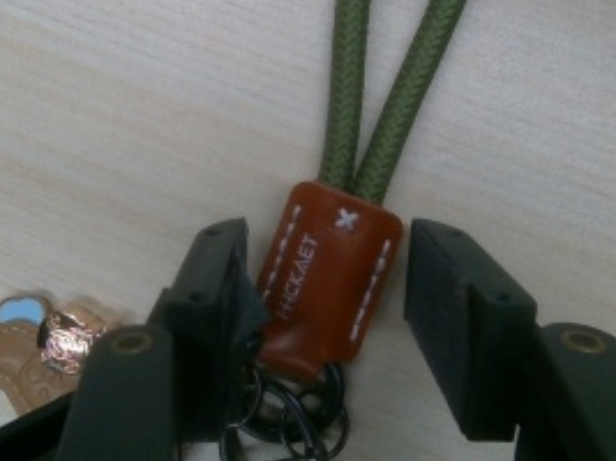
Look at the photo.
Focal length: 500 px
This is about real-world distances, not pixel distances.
Measure pixel (404, 337) to pixel (365, 397), straight line.
0.7 inches
Can you estimate how far pixel (363, 436) is from pixel (577, 250)?
2.7 inches
Let me know the depth of pixel (363, 436).
5.1 inches
Can you tell how far pixel (425, 31) is from the camera?
4.4 inches
Determine the distance from pixel (404, 448) to pixel (98, 296).
3.4 inches
